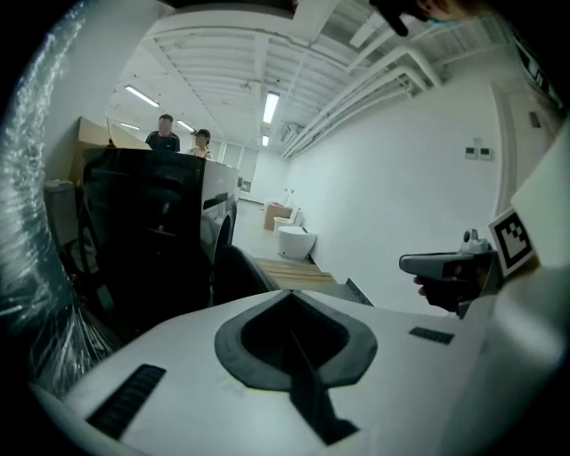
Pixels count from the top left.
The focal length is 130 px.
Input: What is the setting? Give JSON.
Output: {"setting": "indoor room with white walls"}
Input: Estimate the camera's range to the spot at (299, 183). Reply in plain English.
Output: Approximately 12.3 feet.
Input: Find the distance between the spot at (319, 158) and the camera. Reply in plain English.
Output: I'd say 9.2 feet.
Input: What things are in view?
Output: Two people, toilet, wooden slats, ceiling lights, pipes, black-and-white marker
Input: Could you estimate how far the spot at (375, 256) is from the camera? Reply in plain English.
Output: Looks like 3.7 feet.
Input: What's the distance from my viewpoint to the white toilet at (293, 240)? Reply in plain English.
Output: The white toilet at (293, 240) sits about 6.9 feet away.
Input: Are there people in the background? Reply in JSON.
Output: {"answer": "yes"}
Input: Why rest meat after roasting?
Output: Resting lets the juices settle back into the meat so it stays moist when sliced.
